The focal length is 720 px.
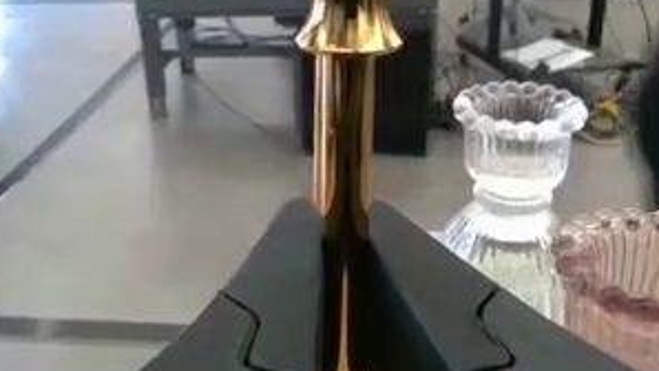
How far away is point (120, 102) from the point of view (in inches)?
119.66

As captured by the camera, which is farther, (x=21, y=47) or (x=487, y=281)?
(x=21, y=47)

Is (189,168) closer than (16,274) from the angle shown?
No

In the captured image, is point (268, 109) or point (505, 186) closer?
point (505, 186)

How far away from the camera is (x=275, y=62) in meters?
3.446

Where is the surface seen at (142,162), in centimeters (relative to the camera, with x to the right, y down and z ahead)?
(-67.8, -8.7, 257.5)

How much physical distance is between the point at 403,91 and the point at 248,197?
0.709m

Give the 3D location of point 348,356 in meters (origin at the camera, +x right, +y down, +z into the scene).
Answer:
(0.002, 0.022, 0.096)

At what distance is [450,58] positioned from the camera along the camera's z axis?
3.253 meters

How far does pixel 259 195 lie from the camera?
2.375 meters

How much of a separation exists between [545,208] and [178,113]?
2.825 m

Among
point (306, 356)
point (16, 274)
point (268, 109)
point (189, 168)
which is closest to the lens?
point (306, 356)

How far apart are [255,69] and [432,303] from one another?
133.64 inches

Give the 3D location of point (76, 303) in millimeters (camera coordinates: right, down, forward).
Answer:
(-662, 306, 1873)

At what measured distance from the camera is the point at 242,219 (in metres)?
2.239

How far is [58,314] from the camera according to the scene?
1.835 m

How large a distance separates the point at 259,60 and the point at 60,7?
56.25 inches

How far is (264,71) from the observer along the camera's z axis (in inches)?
132.79

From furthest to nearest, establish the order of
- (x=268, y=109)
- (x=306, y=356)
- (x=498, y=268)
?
(x=268, y=109) > (x=498, y=268) > (x=306, y=356)

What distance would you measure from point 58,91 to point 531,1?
2438 mm

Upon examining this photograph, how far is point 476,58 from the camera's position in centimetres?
323.2

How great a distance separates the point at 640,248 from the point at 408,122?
255.5 cm

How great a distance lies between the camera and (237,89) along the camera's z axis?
3178mm
